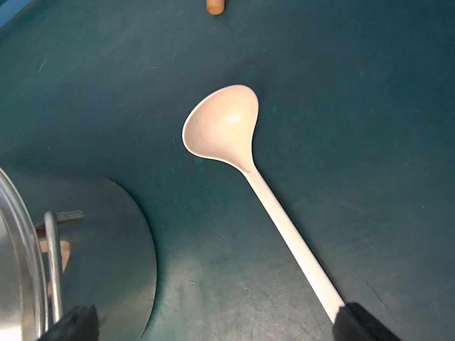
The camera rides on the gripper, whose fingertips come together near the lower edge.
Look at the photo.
[request] i need the depth for the spoon
(in centimetres)
[reply] 29.6cm
[request] i need the depth for the pot handle at (50, 218)
(in centimetres)
[reply] 20.7cm
[request] How much higher or lower than the tool line is the spoon, as seen by the wrist camera in centimetres?
[reply] Up by 0.6cm
[request] What lateral offset do the fingertips have to make up to be aligned with the pot handle at (50, 218) in centimetres?
[reply] Left by 13.2cm
